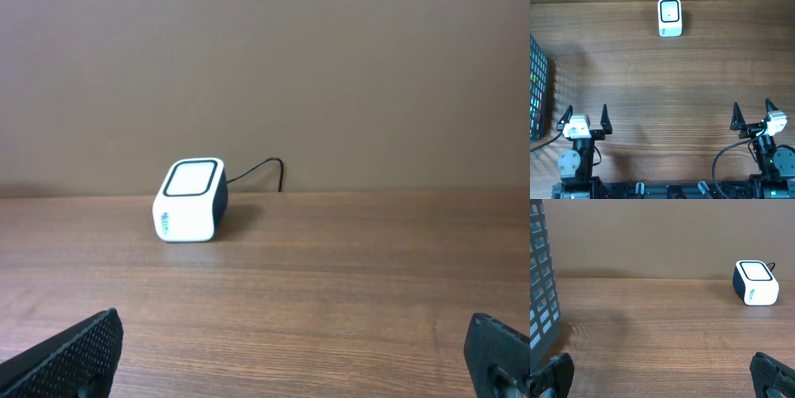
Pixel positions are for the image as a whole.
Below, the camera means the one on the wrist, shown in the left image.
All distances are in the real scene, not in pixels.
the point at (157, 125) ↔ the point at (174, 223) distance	0.220 meters.
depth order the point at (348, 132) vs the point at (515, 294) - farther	The point at (348, 132).
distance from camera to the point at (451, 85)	0.512 meters.
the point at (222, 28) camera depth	0.549 meters.
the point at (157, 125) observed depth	0.651 meters.
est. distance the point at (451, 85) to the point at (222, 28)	0.356 meters.
